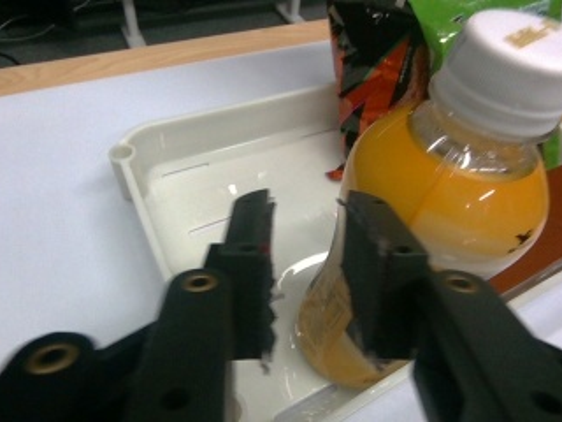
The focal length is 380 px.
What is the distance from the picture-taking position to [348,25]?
251 millimetres

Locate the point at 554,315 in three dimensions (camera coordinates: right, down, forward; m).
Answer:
(0.165, 0.063, 0.233)

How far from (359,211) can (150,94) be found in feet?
0.986

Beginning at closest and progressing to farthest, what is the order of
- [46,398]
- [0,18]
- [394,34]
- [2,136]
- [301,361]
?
1. [46,398]
2. [301,361]
3. [394,34]
4. [2,136]
5. [0,18]

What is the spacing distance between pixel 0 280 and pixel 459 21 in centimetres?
29.7

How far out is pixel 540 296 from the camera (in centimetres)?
23.8

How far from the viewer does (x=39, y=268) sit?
21.9cm

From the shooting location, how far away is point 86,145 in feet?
0.943

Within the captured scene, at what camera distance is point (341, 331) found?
0.156 metres

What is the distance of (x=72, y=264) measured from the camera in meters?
0.223

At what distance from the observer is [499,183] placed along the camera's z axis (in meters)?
0.100

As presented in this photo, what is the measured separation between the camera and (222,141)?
287 millimetres

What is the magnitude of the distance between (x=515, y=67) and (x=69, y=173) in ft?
0.899

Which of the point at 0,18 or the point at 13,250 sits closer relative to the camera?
the point at 13,250

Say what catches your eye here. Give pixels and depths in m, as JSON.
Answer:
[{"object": "bottle", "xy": [436, 203], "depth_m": 0.102}]

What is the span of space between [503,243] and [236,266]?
73 millimetres

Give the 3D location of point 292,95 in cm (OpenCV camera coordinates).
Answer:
(0.8, -8.7, 28.9)

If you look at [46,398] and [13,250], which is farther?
[13,250]
